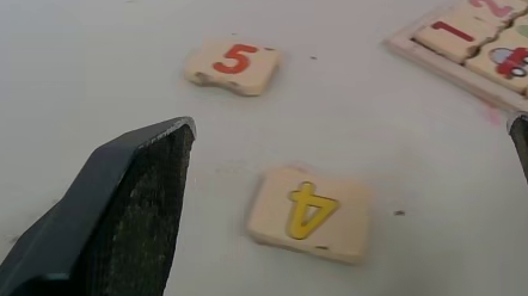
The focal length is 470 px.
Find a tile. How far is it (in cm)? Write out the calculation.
Position in the image: (307, 213)
Endpoints: (256, 199), (369, 226)
Span in pixels = √((369 - 256)² + (226 - 199)²) = 116 px
Real span ≈ 3.5 cm
Depth = focal length · real span / span in pixels = 470 · 3.5 / 116 = 14.2 cm
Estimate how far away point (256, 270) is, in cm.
13.3
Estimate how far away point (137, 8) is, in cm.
23.5
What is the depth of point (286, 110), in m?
0.184
